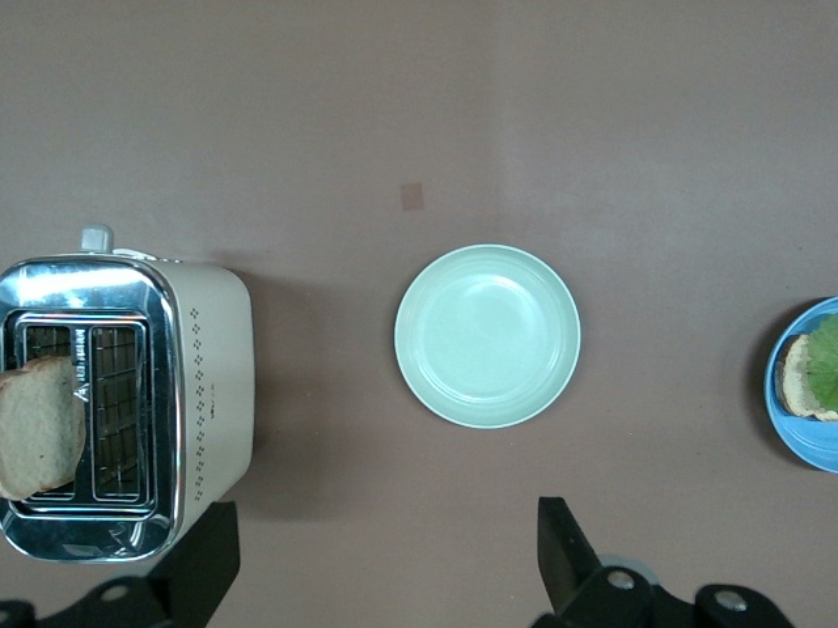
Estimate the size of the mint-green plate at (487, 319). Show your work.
True size: about 20.0 cm
Opposite edges: (394, 336), (580, 336)
Size in pixels = 580 - 394 = 186 px
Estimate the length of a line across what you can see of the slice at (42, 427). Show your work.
True size: about 10.3 cm
Opposite edges: (42, 357), (42, 491)
Size in pixels = 491 - 357 = 134 px
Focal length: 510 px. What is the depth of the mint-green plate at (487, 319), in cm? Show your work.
Depth = focal length * true size / size in pixels = 510 * 20.0 / 186 = 54.8 cm
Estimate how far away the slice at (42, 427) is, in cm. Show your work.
Depth = focal length * true size / size in pixels = 510 * 10.3 / 134 = 39.2 cm
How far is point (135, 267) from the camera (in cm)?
38.8
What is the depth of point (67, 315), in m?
0.389
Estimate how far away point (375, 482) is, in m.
0.578
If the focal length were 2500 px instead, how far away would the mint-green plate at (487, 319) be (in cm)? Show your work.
Depth = focal length * true size / size in pixels = 2500 * 20.0 / 186 = 268.8 cm
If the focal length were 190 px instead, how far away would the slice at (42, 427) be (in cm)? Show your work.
Depth = focal length * true size / size in pixels = 190 * 10.3 / 134 = 14.6 cm
